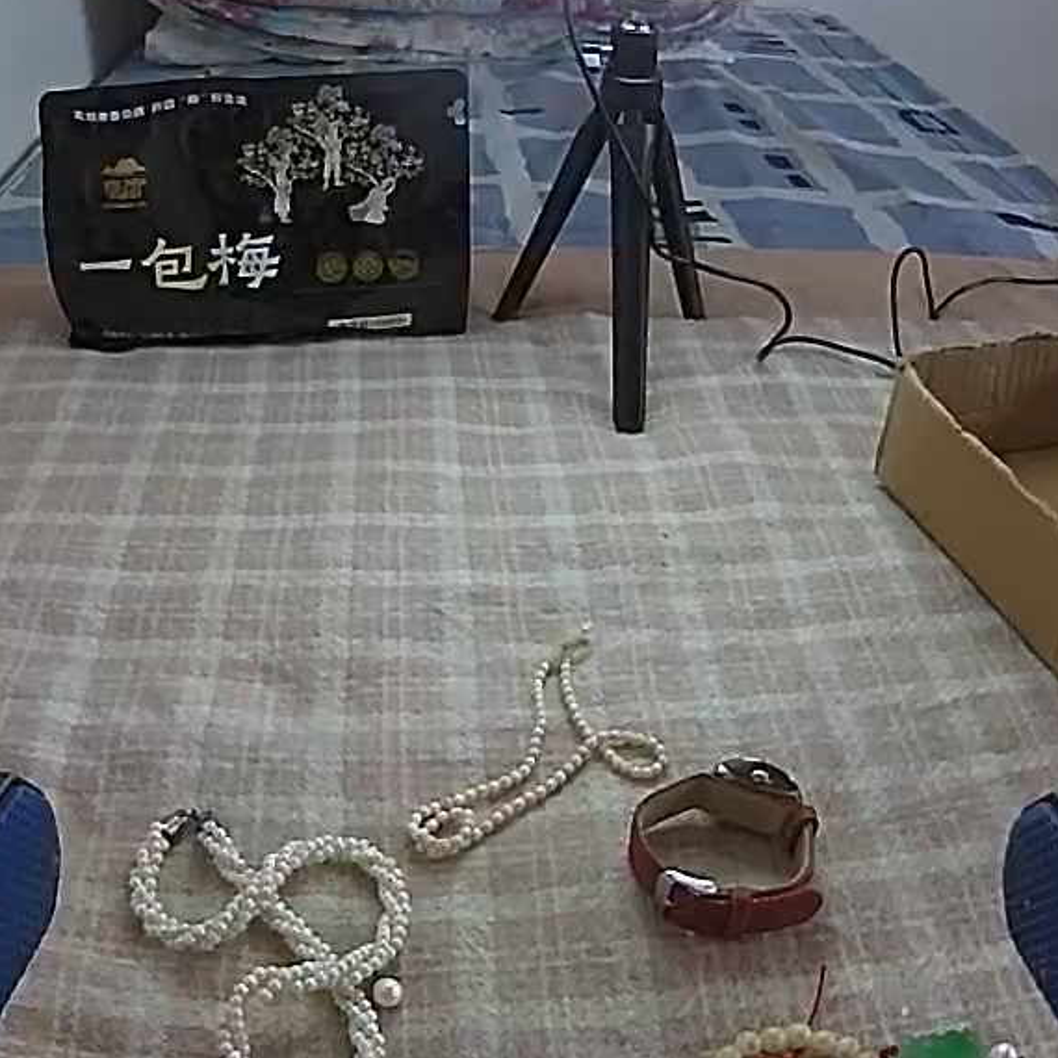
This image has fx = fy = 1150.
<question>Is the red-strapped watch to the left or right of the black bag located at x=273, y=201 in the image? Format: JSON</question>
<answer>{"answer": "right"}</answer>
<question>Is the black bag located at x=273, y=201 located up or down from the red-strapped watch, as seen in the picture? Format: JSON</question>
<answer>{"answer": "up"}</answer>
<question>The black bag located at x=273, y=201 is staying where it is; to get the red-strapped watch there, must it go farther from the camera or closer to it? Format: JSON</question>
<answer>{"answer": "farther"}</answer>
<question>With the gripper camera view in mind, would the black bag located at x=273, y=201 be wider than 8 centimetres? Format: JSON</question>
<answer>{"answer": true}</answer>
